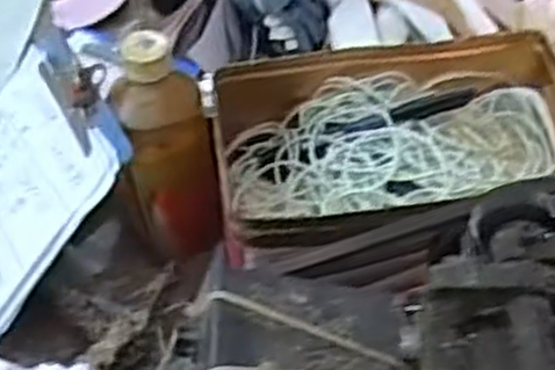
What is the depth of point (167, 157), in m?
0.560
